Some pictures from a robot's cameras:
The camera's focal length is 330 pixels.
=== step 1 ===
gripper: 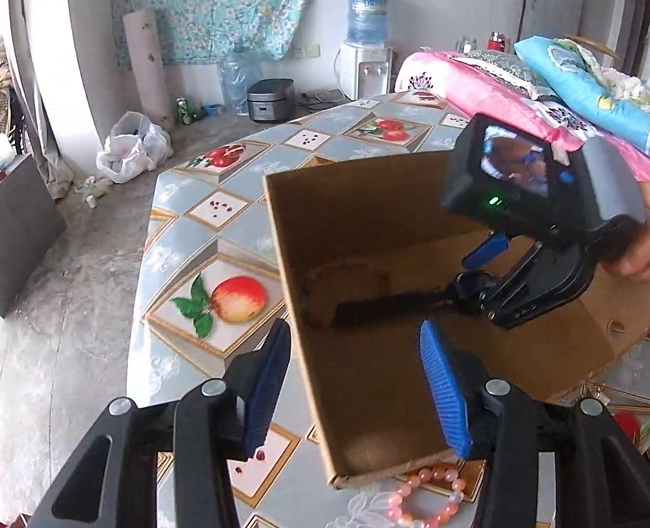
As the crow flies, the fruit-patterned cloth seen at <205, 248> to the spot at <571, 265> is 34.6 cm.
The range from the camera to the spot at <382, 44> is 166.8 cm.
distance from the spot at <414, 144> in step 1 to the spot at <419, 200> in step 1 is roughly 25.4 cm
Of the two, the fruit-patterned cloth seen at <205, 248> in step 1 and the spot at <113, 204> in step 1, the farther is the spot at <113, 204> in step 1.
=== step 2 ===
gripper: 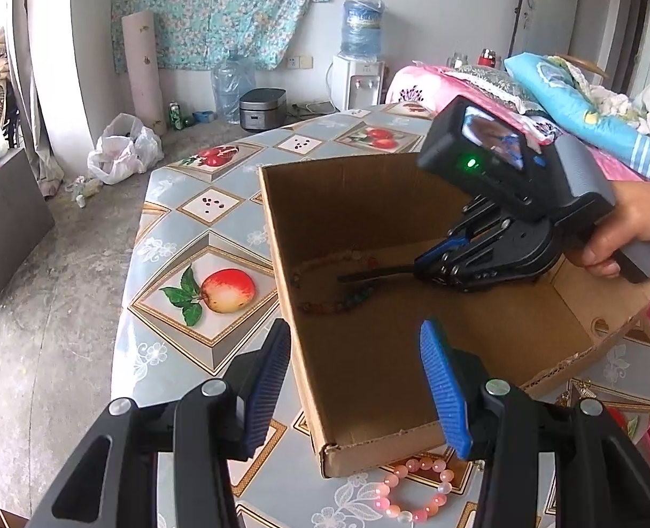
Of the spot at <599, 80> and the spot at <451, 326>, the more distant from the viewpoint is the spot at <599, 80>.
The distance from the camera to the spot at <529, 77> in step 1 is 60.1 cm.
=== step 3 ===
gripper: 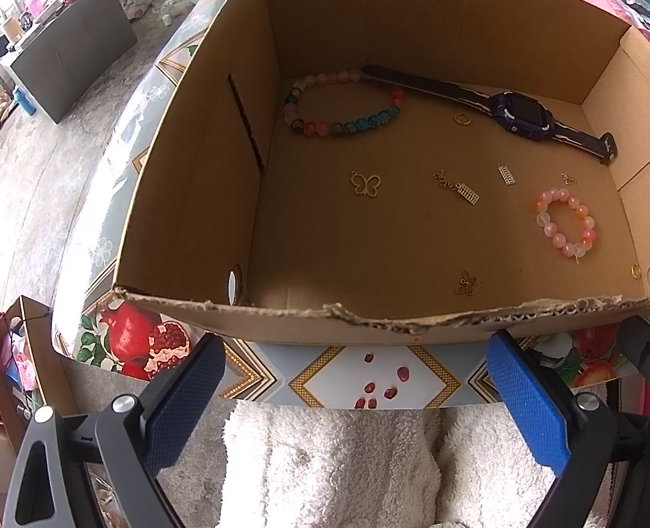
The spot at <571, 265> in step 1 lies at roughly 14.8 cm from the camera.
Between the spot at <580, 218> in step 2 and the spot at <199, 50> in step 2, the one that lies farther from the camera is the spot at <199, 50> in step 2.
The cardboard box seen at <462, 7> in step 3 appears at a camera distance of 16.6 cm.
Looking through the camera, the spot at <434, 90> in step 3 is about 21.9 cm away.
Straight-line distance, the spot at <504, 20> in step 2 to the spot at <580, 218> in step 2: 277.3 cm.
